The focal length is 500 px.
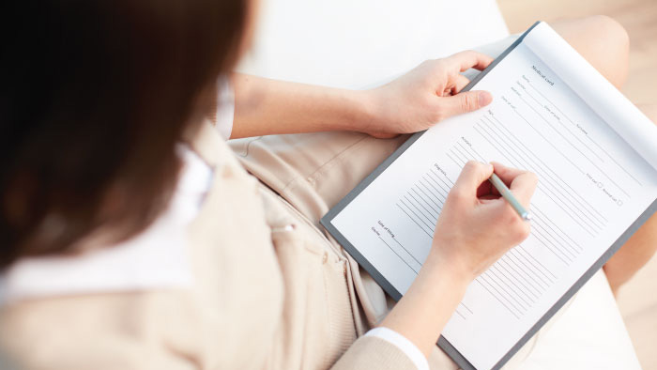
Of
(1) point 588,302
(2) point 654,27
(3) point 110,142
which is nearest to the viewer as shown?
(3) point 110,142

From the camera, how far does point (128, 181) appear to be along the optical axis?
295 millimetres

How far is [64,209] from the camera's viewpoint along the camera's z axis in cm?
29

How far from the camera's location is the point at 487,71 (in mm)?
688

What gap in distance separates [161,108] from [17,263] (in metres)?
0.15

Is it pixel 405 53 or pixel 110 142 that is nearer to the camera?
pixel 110 142

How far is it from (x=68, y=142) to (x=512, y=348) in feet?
1.78

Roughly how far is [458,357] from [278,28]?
0.60 metres

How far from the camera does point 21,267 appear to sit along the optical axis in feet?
1.05

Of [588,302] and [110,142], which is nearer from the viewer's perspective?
[110,142]

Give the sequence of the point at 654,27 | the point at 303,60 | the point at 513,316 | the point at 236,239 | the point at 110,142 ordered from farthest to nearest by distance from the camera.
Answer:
the point at 654,27 > the point at 303,60 > the point at 513,316 > the point at 236,239 > the point at 110,142

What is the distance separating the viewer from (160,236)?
0.37m

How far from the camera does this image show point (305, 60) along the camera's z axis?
33.7 inches

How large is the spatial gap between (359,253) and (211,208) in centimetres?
27

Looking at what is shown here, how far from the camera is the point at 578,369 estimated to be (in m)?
0.68

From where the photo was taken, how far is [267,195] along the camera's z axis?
57 centimetres

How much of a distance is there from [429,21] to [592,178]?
1.36ft

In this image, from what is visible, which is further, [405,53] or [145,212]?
[405,53]

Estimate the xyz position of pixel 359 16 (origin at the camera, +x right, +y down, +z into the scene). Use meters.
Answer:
(0.06, -0.29, 0.88)

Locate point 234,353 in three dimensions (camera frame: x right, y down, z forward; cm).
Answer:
(-8, 14, 43)

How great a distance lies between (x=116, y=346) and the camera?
0.35 m

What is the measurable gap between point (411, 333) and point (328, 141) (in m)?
0.29

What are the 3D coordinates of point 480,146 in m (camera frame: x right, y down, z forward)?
(0.20, -0.05, 0.66)
